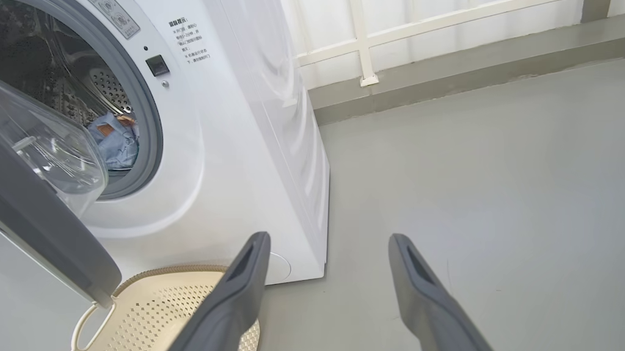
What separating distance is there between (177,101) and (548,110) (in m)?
0.865

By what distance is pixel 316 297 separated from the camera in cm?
52.6

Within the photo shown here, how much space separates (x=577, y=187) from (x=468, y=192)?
0.615 ft

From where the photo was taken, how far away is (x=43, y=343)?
648mm

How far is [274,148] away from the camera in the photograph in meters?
0.420

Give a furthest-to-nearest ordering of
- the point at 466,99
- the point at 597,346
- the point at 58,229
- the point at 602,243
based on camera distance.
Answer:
the point at 466,99 > the point at 602,243 > the point at 597,346 > the point at 58,229

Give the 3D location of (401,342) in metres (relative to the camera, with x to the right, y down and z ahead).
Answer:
(0.128, 0.242, 0.414)

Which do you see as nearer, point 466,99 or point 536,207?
point 536,207

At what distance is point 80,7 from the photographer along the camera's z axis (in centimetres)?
32.8

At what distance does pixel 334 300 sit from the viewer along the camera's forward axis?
0.508 m

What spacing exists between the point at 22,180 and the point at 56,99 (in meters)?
0.508

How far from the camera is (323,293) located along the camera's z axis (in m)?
0.528

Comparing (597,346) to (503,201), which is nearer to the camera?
(597,346)

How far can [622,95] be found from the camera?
699 millimetres

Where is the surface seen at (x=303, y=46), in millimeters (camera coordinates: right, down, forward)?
(-31, -438, 1029)

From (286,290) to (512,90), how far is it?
86.5cm

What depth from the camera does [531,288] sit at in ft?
1.360

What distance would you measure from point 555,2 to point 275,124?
1073 mm

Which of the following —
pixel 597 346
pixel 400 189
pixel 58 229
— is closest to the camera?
pixel 58 229

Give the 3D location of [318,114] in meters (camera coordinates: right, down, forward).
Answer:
(0.021, -0.208, 1.031)

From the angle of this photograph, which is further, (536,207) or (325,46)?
(325,46)

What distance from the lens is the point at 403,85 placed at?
97.4 centimetres

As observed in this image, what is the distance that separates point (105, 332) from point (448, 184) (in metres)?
0.719
